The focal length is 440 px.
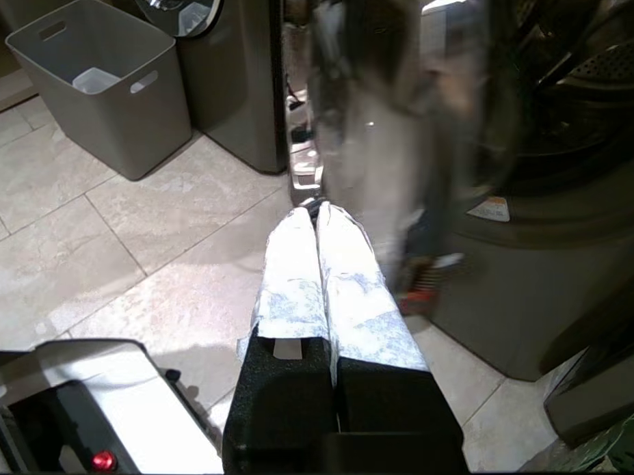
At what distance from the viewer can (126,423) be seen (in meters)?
0.59

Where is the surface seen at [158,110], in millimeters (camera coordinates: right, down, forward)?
(-405, -325, 1104)

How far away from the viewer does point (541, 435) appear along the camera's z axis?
86.5 centimetres

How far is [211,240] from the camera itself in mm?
1078

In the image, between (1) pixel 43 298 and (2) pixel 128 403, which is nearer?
(2) pixel 128 403

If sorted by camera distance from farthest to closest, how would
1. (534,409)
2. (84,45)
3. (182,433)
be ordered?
(84,45), (534,409), (182,433)

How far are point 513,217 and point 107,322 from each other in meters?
0.83

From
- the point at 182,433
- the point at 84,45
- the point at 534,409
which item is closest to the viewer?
the point at 182,433

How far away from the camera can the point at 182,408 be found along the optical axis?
603 mm

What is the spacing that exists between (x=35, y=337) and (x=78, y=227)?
0.993 ft

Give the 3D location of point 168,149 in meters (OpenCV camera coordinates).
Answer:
(-0.415, -0.247, 1.213)

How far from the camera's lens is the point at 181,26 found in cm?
98.7

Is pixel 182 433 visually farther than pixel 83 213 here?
No

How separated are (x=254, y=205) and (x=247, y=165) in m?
0.14

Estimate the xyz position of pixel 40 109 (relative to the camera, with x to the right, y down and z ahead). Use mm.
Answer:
(-893, -413, 1359)

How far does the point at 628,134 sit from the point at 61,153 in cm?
132.1

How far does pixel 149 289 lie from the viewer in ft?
3.28

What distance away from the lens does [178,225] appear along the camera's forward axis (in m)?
1.10

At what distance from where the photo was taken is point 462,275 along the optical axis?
0.80m

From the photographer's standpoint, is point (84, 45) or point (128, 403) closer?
point (128, 403)

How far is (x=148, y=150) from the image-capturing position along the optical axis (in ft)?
3.78

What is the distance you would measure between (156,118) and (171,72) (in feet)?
0.40

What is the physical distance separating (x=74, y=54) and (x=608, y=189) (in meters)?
1.32
